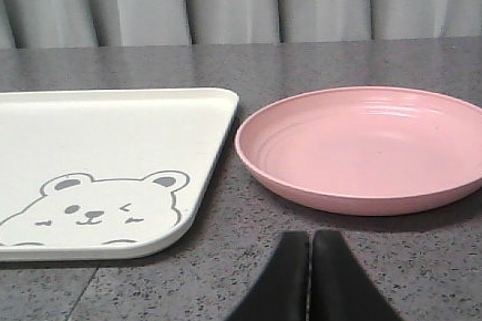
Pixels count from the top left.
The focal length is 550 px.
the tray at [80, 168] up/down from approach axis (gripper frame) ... down by 10.4 cm
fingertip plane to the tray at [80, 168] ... 28.5 cm
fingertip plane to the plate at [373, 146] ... 30.2 cm
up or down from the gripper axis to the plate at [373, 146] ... down
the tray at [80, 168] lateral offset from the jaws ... left by 17.3 cm
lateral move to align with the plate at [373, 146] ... right by 5.3 cm
